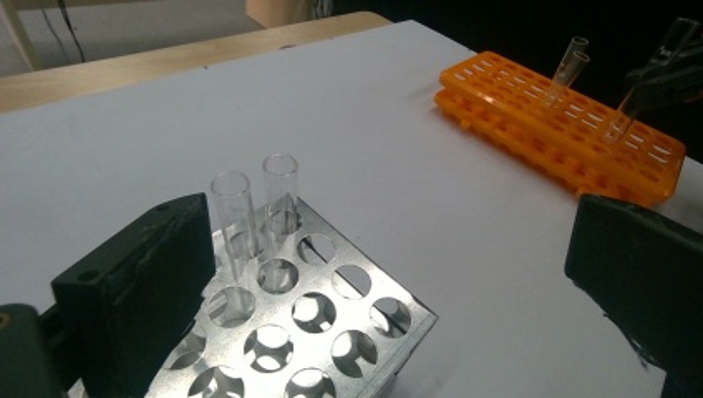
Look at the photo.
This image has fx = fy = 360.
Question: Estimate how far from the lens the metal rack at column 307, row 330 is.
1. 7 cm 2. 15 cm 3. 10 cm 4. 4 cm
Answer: 2.

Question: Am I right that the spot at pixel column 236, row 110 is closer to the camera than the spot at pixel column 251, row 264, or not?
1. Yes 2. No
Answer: 2.

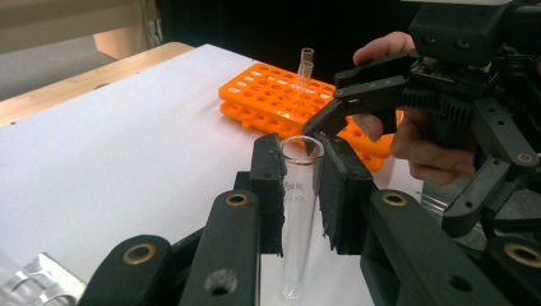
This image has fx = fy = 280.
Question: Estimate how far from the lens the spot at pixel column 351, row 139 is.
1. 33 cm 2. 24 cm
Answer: 1.

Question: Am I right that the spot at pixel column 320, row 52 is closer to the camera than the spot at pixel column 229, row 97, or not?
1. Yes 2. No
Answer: 2.

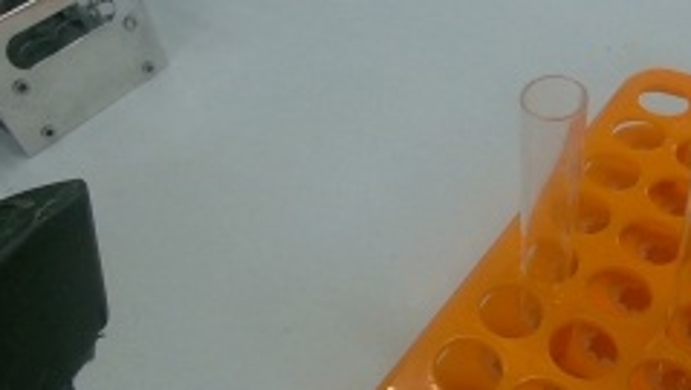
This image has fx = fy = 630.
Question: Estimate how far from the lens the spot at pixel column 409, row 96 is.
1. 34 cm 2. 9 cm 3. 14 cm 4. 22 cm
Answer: 1.

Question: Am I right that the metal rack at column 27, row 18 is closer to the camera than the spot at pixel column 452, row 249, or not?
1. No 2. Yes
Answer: 1.

